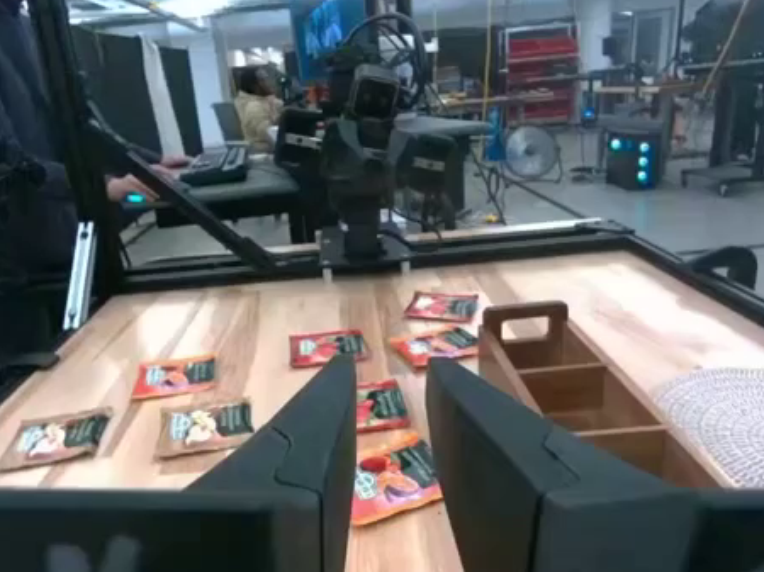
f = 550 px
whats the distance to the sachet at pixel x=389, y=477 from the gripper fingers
28.1 centimetres
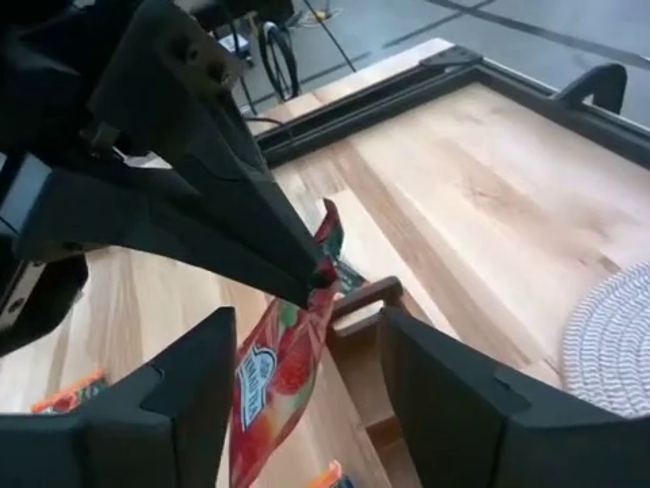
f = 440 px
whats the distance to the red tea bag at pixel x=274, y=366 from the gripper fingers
2.3 centimetres
